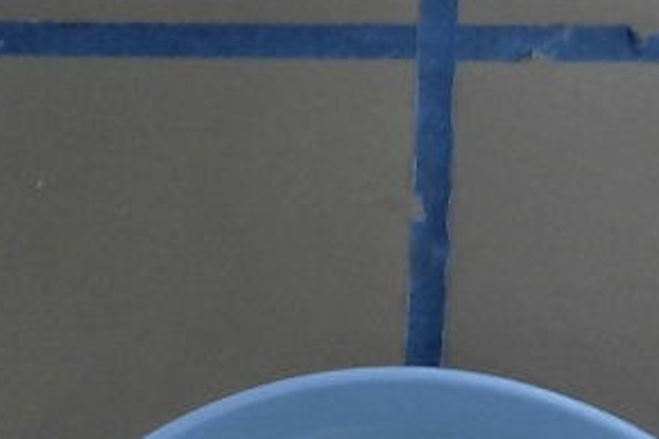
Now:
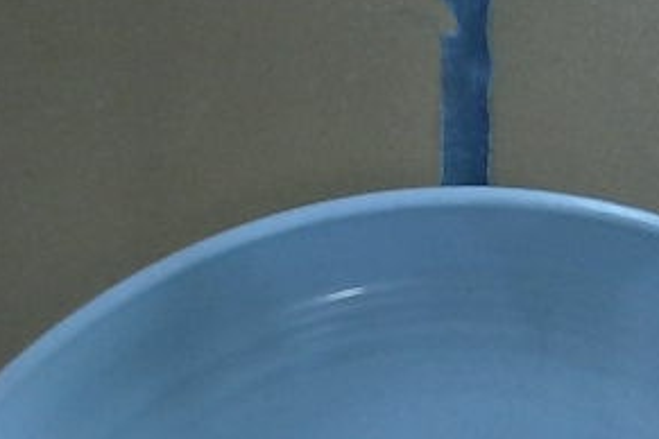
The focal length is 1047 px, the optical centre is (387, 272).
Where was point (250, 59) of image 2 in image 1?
[260, 239]
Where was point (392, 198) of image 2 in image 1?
[354, 373]
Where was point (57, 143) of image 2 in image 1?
[110, 305]
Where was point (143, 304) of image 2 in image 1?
out of view
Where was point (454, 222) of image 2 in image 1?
[401, 392]
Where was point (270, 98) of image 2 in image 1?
[275, 271]
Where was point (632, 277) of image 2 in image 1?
[542, 435]
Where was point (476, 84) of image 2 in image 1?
[438, 262]
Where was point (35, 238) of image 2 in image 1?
[91, 380]
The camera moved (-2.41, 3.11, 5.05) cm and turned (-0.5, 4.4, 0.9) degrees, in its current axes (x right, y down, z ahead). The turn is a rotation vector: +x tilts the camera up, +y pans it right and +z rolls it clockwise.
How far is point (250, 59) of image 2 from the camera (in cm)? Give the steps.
Same point in image 1: (260, 239)
Lens distortion: small
Without the rotation = (260, 239) rotated by (0.5, -4.4, -0.9) degrees = (177, 232)
Parallax in y = 232 - 59 = 173 px
Pixels from centre = 232 - 272 = -40 px
Depth = (focal length * move down - pixels from centre * move ahead) / parallax = (1047 * 3.11 - (-40) * 5.05) / 173 = (3256.17 - (-202)) / 173 = 3458.17 / 173 = 20.0 cm
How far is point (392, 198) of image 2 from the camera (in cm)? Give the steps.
Same point in image 1: (354, 373)
Lens distortion: small
Without the rotation = (354, 373) rotated by (0.5, -4.4, -0.9) degrees = (275, 365)
Parallax in y = 365 - 198 = 167 px
Pixels from centre = 365 - 272 = 93 px
Depth = (focal length * move down - pixels from centre * move ahead) / parallax = (1047 * 3.11 - 93 * 5.05) / 167 = (3256.17 - 469.65) / 167 = 2786.52 / 167 = 16.7 cm
